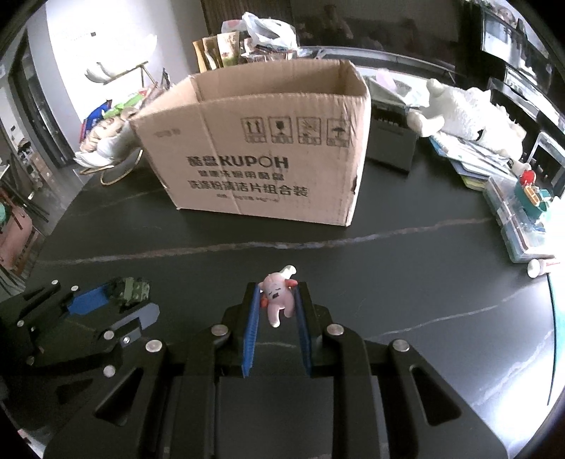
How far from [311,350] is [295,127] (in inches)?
5.61

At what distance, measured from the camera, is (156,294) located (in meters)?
0.216

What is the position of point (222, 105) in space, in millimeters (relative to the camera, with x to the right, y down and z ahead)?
(-42, -95, 143)

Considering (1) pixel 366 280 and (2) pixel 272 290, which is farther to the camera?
(1) pixel 366 280

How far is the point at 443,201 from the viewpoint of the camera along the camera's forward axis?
0.787 ft

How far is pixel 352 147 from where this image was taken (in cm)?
15.0

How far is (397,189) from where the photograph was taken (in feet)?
0.861

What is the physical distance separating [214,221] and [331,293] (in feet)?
0.544

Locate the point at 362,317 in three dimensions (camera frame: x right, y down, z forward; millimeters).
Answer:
(79, 80, 177)

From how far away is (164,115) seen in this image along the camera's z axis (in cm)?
15.7

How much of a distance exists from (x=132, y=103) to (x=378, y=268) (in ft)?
1.676

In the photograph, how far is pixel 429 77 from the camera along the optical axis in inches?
31.52

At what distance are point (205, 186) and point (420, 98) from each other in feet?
1.238

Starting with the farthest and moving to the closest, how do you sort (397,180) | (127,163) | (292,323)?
1. (127,163)
2. (397,180)
3. (292,323)

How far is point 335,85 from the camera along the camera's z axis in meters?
0.219

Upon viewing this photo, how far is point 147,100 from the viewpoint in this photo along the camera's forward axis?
33.5 centimetres

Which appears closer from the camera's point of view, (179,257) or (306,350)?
(306,350)

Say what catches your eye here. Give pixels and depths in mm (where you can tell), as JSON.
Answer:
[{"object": "small white bottle", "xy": [538, 268]}, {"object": "toy boat", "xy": [530, 197]}, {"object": "small pink figurine", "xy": [277, 296], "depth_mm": 123}, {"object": "black box", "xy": [392, 138], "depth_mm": 284}, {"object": "white plush toy", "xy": [465, 109]}]
